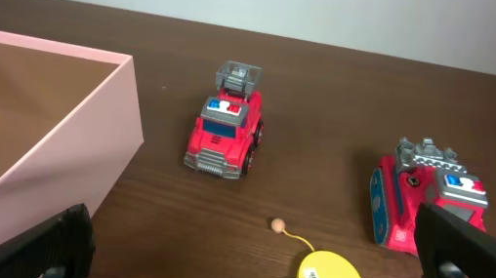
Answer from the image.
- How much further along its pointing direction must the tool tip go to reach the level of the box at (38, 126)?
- 22.7 centimetres
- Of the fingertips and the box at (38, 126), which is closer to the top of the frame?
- the box at (38, 126)
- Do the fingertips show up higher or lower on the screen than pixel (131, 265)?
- higher
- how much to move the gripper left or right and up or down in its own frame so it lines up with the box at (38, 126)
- left by 22.5 centimetres / down by 9.0 centimetres
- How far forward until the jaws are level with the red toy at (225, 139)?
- 18.2 centimetres
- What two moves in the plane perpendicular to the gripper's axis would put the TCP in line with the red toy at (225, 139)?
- left by 2.0 centimetres / down by 7.9 centimetres
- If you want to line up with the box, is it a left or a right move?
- left
